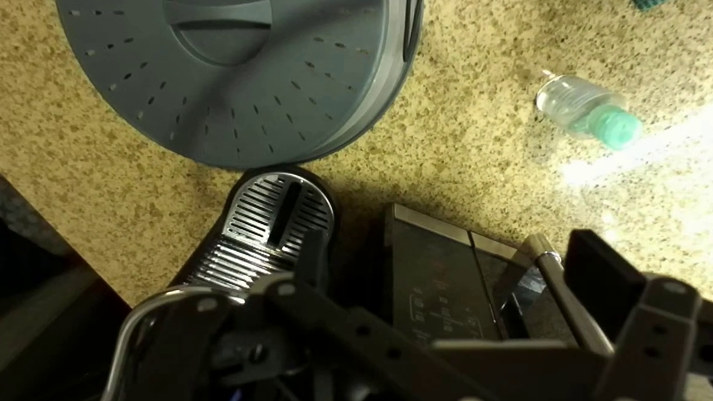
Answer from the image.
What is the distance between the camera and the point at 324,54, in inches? About 11.3 inches.
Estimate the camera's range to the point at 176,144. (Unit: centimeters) About 32.2 centimeters.
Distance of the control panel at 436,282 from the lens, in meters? About 0.308 meters.
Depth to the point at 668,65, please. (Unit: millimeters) About 353 millimeters.
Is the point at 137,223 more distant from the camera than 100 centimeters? No.
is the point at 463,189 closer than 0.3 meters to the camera No.
